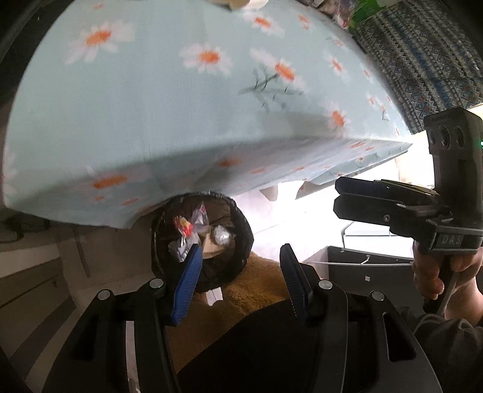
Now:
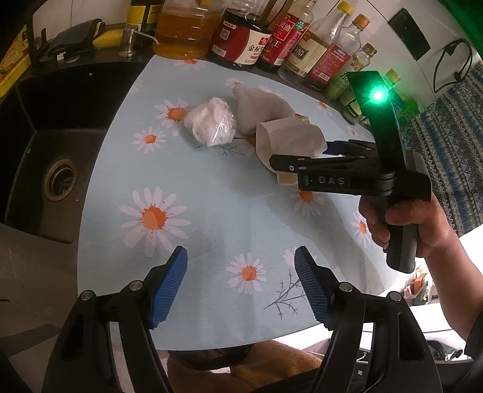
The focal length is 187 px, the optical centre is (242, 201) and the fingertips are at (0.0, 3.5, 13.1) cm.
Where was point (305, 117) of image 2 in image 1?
out of view
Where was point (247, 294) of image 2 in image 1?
[211, 75]
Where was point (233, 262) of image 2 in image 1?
[187, 50]
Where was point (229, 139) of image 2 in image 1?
out of view
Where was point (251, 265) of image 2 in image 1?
[211, 51]
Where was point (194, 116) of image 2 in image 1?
out of view
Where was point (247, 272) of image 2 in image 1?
[207, 56]
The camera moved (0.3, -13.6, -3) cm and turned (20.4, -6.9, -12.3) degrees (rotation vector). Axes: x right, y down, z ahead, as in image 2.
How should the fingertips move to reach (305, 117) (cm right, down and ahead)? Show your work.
In image 1: out of view, so can't triangulate
Estimated depth ≈ 27.0 cm
Right of the camera ≈ 10.4 cm
Down from the camera ≈ -13.7 cm
From the fingertips = (right, down, depth) - fingertips = (10.4, -13.7, 27.0) - (0.0, 3.5, 13.1) = (10.4, -17.2, 13.9) cm
Would the fingertips close on that exact spot? no
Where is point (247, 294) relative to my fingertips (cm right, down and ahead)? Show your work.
In image 1: (211, 75)
Lens distortion: too large to triangulate
Estimated depth ≈ 16.4 cm
Right of the camera ≈ 0.5 cm
Down from the camera ≈ 8.9 cm
From the fingertips = (right, down, depth) - fingertips = (0.5, 8.9, 16.4) - (0.0, 3.5, 13.1) = (0.5, 5.4, 3.3) cm
Would the fingertips close on that exact spot? no
